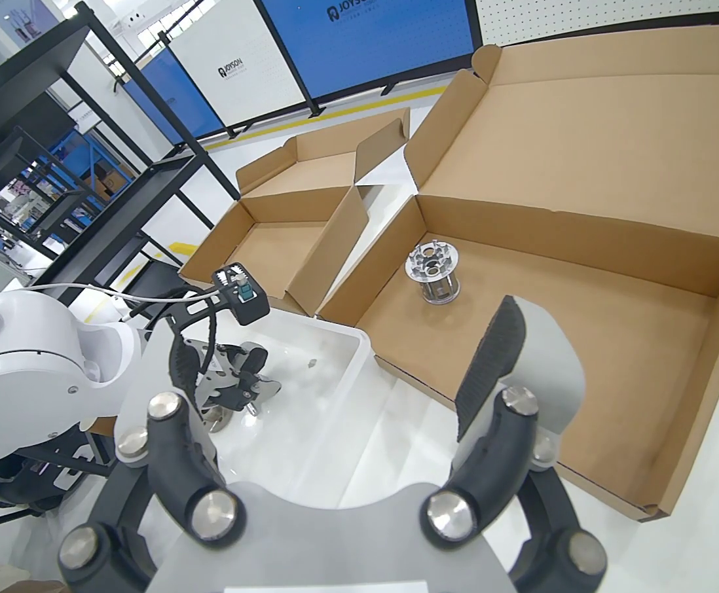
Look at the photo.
1. Which of these two is further from the camera: pixel [691, 268], pixel [517, 23]?
pixel [517, 23]
2. Which of these two is further from the camera: pixel [402, 44], pixel [629, 259]?
pixel [402, 44]
3. Which of these two is further from the camera: pixel [61, 457], pixel [676, 395]?
pixel [61, 457]
4. Distance of pixel [439, 420] relative to pixel [517, 23], in centimeters?
168.1
5. Along the viewing direction, how far away is pixel [439, 420], in centimeters?
30.5
6. Measure how far pixel [402, 44] and pixel [691, 268] are from each other. Give it in centimeters.
191.4
7. For the log: distance between pixel [629, 259] and pixel [676, 395], in centimeters?
11.7
